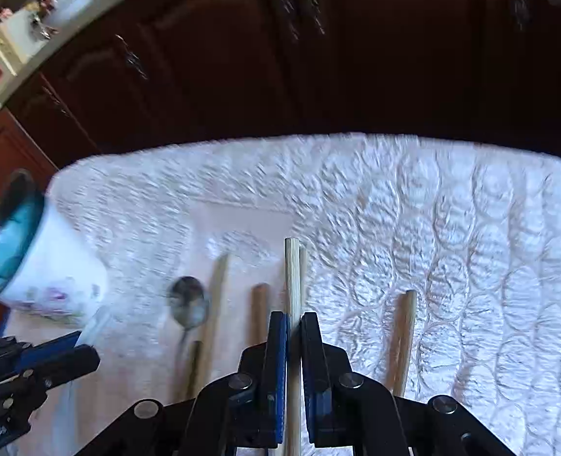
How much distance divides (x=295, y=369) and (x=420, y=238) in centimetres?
12.8

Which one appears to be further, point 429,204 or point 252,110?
point 252,110

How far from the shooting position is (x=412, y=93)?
53.5cm

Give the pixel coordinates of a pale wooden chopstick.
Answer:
[292, 285]

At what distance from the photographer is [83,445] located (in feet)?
0.590

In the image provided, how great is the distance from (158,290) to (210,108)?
579 mm

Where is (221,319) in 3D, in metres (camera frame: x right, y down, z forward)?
(-0.046, 0.070, 0.221)

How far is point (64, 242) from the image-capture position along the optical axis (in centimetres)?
22.7

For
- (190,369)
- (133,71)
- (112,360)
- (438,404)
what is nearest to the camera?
(438,404)

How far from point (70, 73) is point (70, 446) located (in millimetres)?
907

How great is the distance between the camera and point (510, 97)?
44.7cm

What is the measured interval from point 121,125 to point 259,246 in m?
0.808

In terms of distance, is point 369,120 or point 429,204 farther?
point 369,120

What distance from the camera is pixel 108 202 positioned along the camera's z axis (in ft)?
1.042

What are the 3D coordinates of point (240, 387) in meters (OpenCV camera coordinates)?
(-0.011, 0.043, 0.073)

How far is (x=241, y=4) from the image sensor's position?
18.16 inches

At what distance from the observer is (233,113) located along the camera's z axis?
706 millimetres

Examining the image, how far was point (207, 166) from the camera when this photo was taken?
0.852 ft
